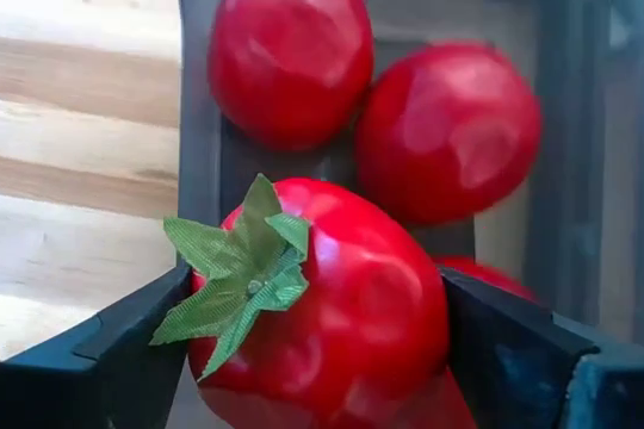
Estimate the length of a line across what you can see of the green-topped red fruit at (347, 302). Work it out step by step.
Actual size ≈ 5.9 cm
Opposite edges: (184, 302), (445, 302)
Size in the image = 445 - 184 = 261 px
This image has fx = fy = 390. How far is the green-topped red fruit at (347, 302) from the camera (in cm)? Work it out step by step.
Distance from the camera = focal length · actual size / size in the image = 390 · 5.9 / 261 = 8.8 cm
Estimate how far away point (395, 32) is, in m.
0.195
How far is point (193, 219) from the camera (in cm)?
17.5
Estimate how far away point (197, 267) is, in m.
0.086
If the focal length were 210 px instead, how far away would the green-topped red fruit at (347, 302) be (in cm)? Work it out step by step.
Distance from the camera = focal length · actual size / size in the image = 210 · 5.9 / 261 = 4.7 cm
